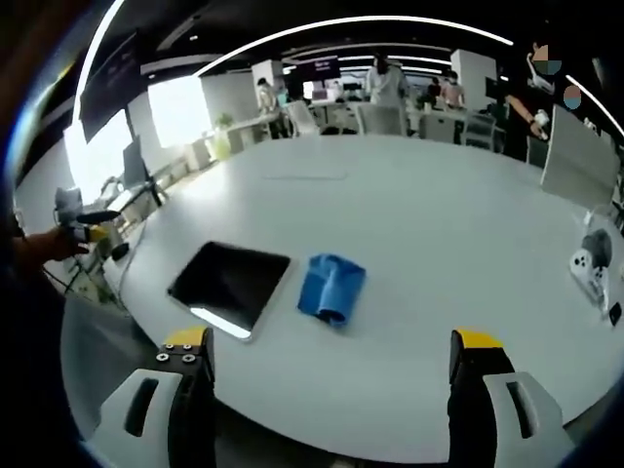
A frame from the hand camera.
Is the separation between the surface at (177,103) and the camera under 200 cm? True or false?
False

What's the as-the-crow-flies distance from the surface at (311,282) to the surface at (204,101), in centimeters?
604.9

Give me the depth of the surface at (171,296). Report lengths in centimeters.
29.9

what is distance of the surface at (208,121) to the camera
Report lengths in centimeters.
421.1

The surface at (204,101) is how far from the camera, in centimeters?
389.3

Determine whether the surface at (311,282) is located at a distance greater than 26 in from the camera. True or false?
False

